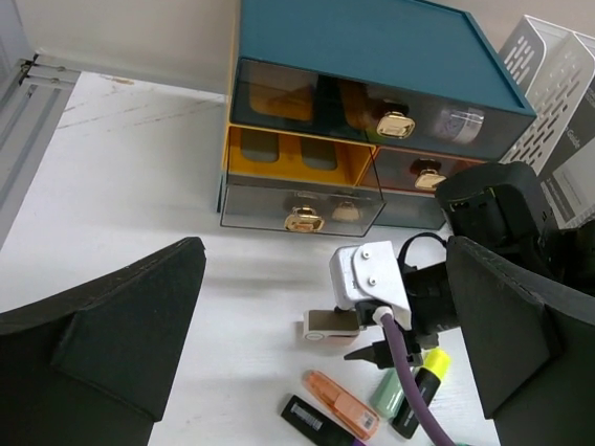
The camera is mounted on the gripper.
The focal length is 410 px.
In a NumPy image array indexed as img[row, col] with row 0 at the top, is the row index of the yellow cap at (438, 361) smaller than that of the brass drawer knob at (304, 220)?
No.
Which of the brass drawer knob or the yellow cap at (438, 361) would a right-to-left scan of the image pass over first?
The yellow cap.
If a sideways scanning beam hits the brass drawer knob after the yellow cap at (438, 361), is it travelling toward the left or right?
Left.
